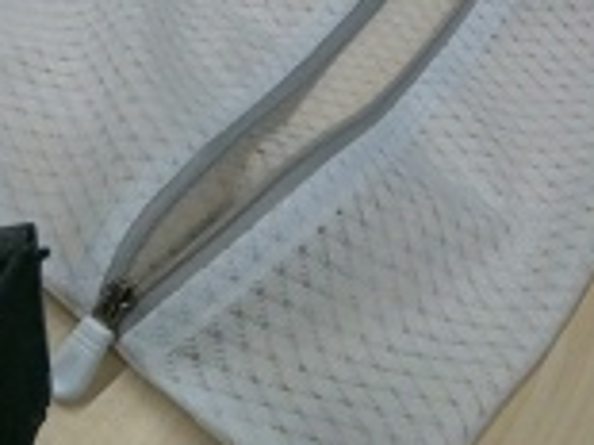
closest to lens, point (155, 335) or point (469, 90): point (155, 335)
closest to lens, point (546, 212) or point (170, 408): point (170, 408)
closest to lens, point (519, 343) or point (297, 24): point (519, 343)
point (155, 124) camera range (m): 0.22
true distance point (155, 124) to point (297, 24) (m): 0.07
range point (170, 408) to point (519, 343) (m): 0.09
